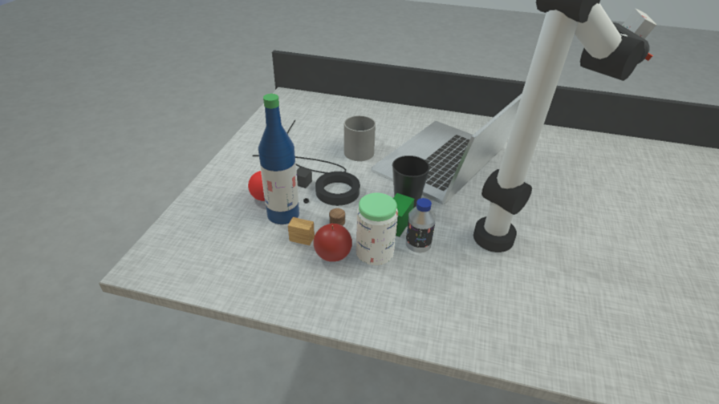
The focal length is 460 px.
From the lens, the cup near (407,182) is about 105.0 centimeters away.
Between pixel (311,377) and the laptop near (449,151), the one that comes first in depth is the laptop near (449,151).
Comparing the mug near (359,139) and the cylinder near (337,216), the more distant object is the mug.
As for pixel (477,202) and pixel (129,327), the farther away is pixel (129,327).
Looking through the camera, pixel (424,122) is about 144.9 centimeters away.
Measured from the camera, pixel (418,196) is 109.2 centimeters away.
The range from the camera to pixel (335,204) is 111.9 centimeters.
